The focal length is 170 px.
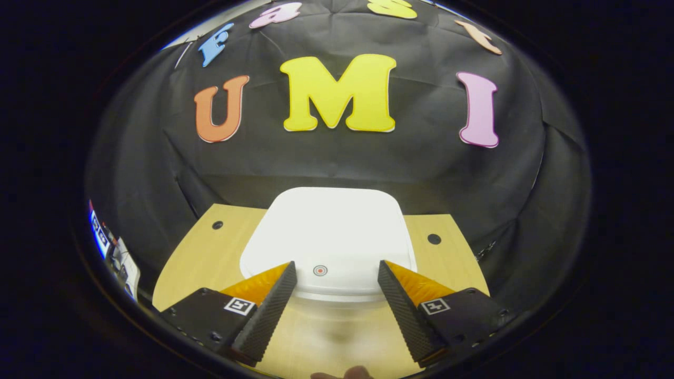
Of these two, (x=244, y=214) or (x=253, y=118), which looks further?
(x=244, y=214)

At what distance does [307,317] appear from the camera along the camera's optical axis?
1.000ft

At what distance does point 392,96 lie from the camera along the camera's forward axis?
388 mm

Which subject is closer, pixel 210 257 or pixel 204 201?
pixel 210 257

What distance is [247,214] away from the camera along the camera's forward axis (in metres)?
0.635

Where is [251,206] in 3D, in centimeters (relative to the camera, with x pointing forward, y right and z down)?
(67.9, -38.2, 5.3)

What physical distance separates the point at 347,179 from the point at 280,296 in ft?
1.572

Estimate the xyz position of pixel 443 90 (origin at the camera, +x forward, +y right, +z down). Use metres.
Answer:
(0.334, 0.318, -0.363)

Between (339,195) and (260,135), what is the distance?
1.356 ft

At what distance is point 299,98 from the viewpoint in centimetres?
42.0

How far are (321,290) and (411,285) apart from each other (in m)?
0.093

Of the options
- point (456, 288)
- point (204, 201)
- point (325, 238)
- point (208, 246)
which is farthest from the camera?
point (204, 201)

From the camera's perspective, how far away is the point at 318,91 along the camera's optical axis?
1.325ft

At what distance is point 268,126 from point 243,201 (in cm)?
39.2

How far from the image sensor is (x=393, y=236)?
20.6 cm

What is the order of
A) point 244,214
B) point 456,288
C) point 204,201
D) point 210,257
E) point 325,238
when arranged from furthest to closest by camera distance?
point 204,201, point 244,214, point 210,257, point 456,288, point 325,238

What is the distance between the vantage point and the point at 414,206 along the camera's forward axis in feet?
1.974

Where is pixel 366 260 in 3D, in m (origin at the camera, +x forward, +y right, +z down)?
(0.176, 0.032, 0.083)

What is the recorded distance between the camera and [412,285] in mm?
99

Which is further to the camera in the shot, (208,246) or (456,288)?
(208,246)

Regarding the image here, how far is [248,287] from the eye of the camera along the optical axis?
0.303 ft

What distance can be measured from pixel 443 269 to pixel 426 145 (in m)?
0.440

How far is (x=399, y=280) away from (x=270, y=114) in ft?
1.890
